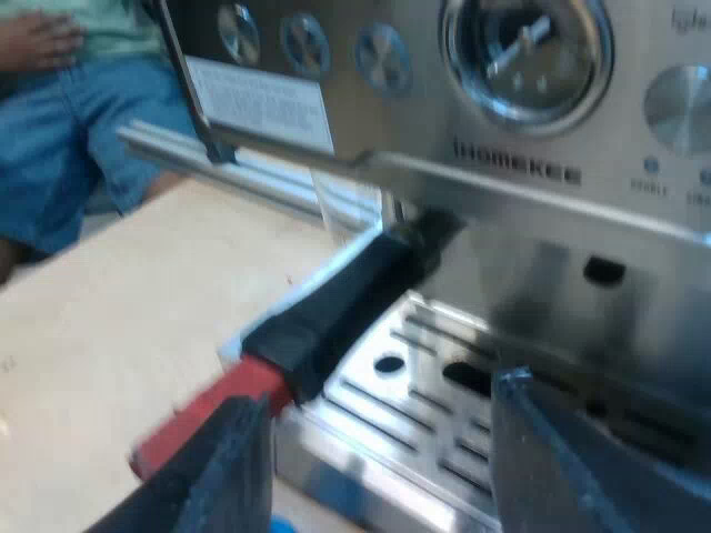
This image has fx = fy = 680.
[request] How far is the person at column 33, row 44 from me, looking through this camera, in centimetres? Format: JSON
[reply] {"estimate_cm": 111.2}
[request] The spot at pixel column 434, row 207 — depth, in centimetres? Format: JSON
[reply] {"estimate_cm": 22.4}
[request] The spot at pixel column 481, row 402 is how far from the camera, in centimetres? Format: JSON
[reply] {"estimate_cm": 36.2}
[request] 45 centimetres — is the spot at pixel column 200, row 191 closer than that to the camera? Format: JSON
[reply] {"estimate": false}
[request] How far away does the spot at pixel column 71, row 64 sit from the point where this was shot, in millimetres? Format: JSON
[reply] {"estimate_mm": 1168}
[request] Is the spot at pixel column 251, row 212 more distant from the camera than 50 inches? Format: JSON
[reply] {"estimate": false}
